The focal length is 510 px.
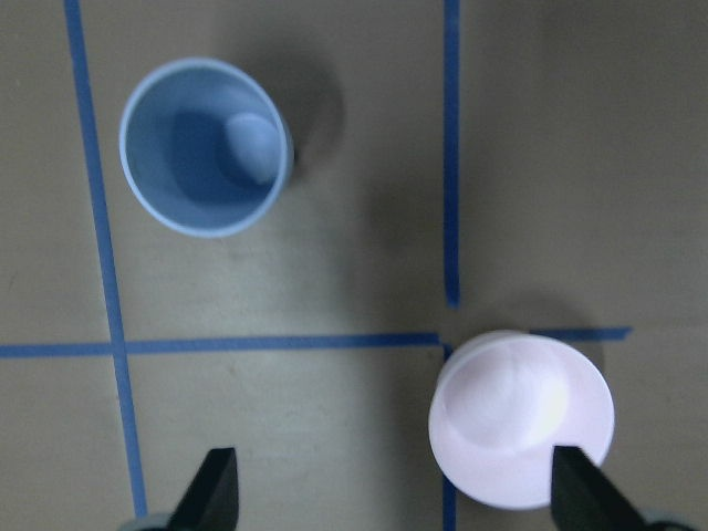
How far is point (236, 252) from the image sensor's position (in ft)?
1.16

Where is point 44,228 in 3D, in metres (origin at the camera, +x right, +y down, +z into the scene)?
(-0.214, -0.025, 0.348)

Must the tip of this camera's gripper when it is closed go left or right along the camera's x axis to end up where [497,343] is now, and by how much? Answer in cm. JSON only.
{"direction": "right", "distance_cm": 7.8}

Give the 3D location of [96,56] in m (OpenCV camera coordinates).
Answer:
(-0.166, -0.132, 0.323)

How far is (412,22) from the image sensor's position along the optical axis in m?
0.32

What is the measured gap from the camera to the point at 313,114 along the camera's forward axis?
331 millimetres

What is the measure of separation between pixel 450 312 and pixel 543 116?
144mm

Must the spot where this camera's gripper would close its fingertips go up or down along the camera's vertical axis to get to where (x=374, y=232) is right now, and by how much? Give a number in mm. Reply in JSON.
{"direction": "up", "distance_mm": 80}

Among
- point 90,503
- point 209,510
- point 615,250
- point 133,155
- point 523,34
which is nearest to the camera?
point 209,510

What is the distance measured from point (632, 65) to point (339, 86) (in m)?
0.19

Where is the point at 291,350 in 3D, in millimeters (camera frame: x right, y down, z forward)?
(-48, 61, 367)

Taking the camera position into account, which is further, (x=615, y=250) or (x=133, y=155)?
(x=615, y=250)

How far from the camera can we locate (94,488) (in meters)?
0.39

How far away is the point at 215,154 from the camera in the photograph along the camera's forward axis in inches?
13.15

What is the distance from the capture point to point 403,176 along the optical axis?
34.0 centimetres

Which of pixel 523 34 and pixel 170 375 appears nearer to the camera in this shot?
pixel 523 34

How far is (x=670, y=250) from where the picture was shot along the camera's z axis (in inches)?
13.80

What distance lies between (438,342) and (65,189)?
0.28m

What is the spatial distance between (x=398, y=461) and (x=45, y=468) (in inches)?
10.61

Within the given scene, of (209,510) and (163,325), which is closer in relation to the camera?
(209,510)

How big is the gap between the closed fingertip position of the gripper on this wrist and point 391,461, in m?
0.24

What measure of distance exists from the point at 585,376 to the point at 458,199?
0.14 meters

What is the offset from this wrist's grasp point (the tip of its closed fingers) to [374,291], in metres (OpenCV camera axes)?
(-0.001, -0.040, 0.197)

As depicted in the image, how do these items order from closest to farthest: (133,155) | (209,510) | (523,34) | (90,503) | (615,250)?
(209,510)
(133,155)
(523,34)
(615,250)
(90,503)

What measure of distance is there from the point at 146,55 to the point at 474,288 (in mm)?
263

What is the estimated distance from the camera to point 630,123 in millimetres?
332

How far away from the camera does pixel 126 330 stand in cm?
36.4
